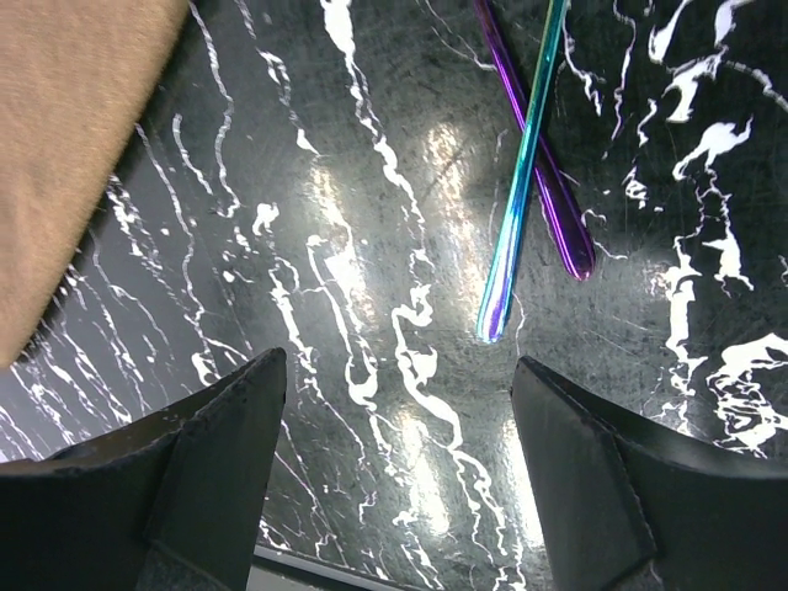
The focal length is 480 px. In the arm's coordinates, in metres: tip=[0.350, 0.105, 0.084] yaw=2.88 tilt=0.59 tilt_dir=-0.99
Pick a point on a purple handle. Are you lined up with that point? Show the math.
Purple handle: pixel (562, 212)
Going straight down, the gripper lands at: (471, 274)
Gap right in the image ≈ 0.034 m
Gap up in the image ≈ 0.033 m
Image right, in the arm's axes = (cos(yaw), sin(yaw)) = (cos(2.88), sin(2.88)) = (-0.966, 0.259)
Image up, in the arm's axes = (-sin(yaw), cos(yaw)) = (-0.259, -0.966)
Move = gap right × image right + gap up × image up = 0.034 × (-0.966, 0.259) + 0.033 × (-0.259, -0.966) = (-0.041, -0.023) m
New position = tip + move = (0.350, 0.105) + (-0.041, -0.023) = (0.309, 0.082) m
Distance to move = √((-0.041)² + (-0.023)²) = 0.047 m
Lined up (within 0.02 m)? 0.047 ≥ 0.02, so no
